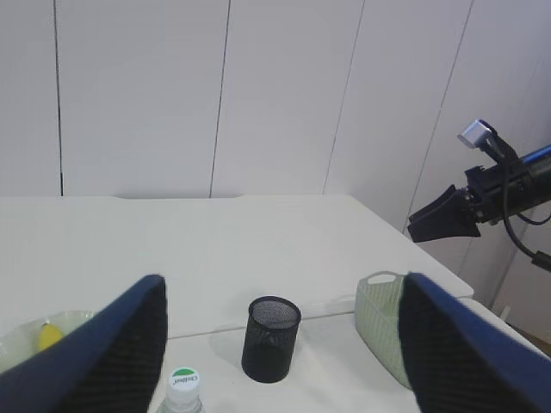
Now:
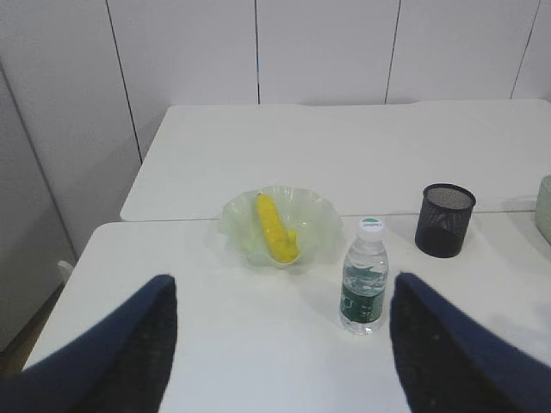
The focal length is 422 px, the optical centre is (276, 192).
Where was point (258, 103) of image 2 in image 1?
[61, 195]
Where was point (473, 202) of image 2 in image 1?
[299, 316]
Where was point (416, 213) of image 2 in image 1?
[242, 328]
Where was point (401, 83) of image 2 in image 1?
[225, 176]
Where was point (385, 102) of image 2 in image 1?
[209, 195]
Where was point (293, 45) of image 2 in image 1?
[106, 132]
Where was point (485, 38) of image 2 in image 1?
[299, 140]
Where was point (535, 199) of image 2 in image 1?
[353, 299]
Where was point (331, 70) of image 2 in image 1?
[152, 161]
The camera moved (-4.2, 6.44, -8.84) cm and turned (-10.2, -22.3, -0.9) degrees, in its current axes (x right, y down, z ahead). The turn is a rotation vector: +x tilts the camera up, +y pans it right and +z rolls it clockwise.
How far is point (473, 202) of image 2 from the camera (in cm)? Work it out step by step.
Match in image 1: (299, 316)
Lens distortion: small
Without the rotation = (299, 316) rotated by (10.2, 22.3, 0.9) degrees = (471, 247)
Parallax in y = 247 − 202 = 45 px
Pixels from centre = 247 − 192 = 55 px
Depth = (focal length × move down − pixels from centre × move ahead) / parallax = (422 × 6.44 − 55 × (-8.84)) / 45 = (2717.68 − (-486.2)) / 45 = 3203.88 / 45 = 71.2 cm
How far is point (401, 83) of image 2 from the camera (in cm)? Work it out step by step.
Match in image 1: (225, 176)
Lens distortion: small
Without the rotation = (225, 176) rotated by (10.2, 22.3, 0.9) degrees = (394, 97)
Parallax in y = 97 − 83 = 14 px
Pixels from centre = 97 − 192 = -95 px
Depth = (focal length × move down − pixels from centre × move ahead) / parallax = (422 × 6.44 − (-95) × (-8.84)) / 14 = (2717.68 − 839.8) / 14 = 1877.88 / 14 = 134.1 cm
